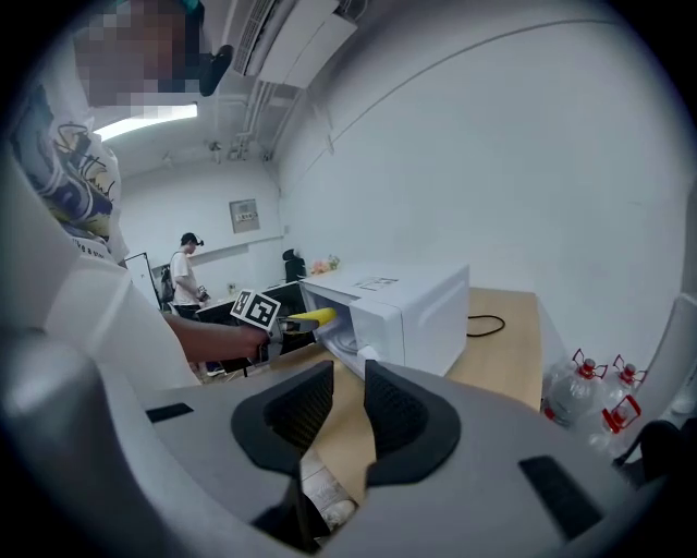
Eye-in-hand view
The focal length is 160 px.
Which is the more faraway one, the corn at (312, 316) or the point at (352, 176)?
=> the point at (352, 176)
Depth reading at the microwave at (396, 300)?
=> 9.0 inches
From the camera's point of view, which is nearer: the point at (260, 256) or the point at (265, 302)?
=> the point at (265, 302)
Seen from the camera, which is farther off, the point at (235, 195) or the point at (417, 329)?
=> the point at (235, 195)
Can you tell if the point at (464, 281) is closer to the camera than the point at (208, 265)?
=> yep
How far apart, point to point, are the corn at (312, 316) and the point at (265, 302)?
=> 5.6 inches
